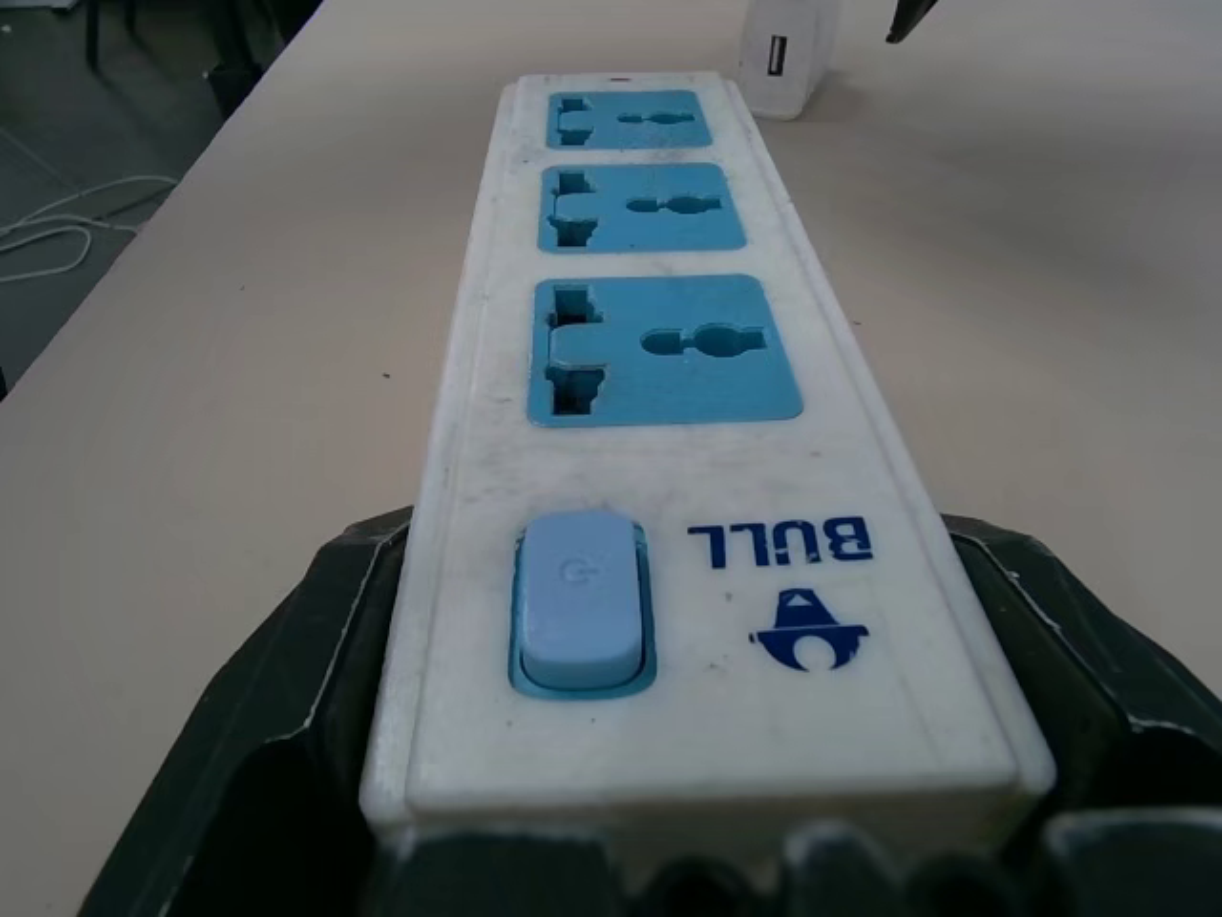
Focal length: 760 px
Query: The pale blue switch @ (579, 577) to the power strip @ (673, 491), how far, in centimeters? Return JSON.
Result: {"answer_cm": 1.5}
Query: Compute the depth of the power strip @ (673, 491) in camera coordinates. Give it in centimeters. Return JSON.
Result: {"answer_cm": 7.6}
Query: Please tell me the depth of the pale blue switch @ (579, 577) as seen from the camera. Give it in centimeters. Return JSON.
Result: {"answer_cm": 6.7}
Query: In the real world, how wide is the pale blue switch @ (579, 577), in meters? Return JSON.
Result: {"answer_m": 0.011}
